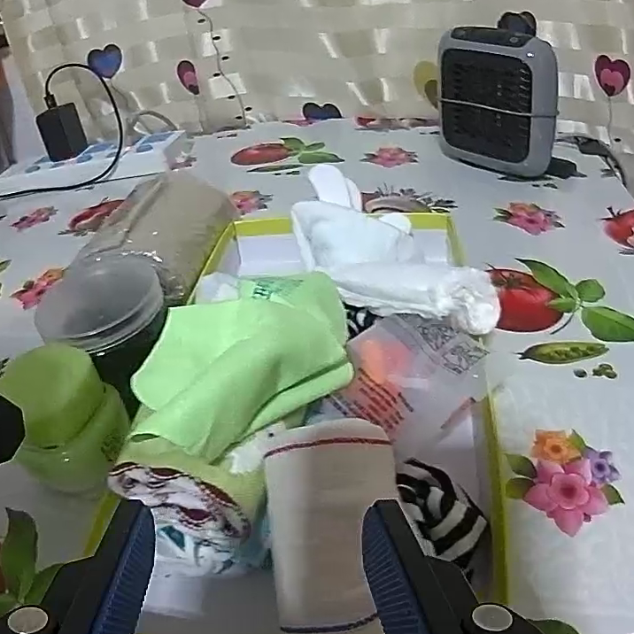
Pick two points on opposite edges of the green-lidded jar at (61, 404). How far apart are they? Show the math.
Actual span ≈ 7.2 cm
Endpoints: (44, 343), (87, 492)
Span in the image = √((87 - 44)² + (492 - 343)²) = 155 px
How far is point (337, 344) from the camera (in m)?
0.209
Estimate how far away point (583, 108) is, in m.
0.485
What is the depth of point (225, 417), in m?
0.172
